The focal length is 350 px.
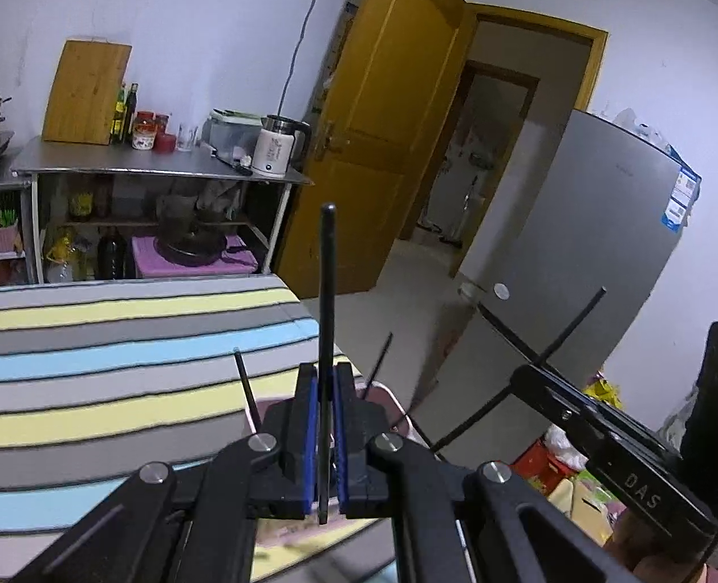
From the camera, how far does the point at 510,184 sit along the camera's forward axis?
260.4 cm

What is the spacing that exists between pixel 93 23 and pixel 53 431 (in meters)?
1.457

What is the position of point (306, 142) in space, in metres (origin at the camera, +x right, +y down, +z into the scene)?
(-0.195, -0.580, 1.270)

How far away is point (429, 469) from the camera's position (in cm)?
7.0

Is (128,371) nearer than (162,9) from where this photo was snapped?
Yes

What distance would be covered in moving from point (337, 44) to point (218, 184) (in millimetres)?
964

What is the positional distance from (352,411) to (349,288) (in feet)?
6.827

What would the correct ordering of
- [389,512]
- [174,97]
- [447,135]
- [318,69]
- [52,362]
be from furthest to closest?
[447,135] > [318,69] > [174,97] > [52,362] > [389,512]

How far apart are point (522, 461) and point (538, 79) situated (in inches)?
105.14

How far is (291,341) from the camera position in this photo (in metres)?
0.569

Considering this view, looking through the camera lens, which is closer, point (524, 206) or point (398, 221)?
point (398, 221)

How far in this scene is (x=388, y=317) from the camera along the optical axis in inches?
83.62

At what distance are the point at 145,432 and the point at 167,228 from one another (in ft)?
3.919

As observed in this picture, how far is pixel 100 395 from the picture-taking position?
32.7 cm

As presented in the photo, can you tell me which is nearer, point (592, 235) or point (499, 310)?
point (592, 235)

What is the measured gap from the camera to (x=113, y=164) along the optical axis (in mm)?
886

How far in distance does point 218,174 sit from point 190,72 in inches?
22.09

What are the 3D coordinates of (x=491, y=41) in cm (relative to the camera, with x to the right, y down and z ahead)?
(124.2, -216.9, 236.6)

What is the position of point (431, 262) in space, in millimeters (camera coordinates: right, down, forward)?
(689, -271, 3289)

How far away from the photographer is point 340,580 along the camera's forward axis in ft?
0.874

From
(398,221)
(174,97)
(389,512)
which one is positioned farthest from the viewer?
(398,221)

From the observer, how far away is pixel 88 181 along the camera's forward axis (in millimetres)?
1034

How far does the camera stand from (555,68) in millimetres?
2034
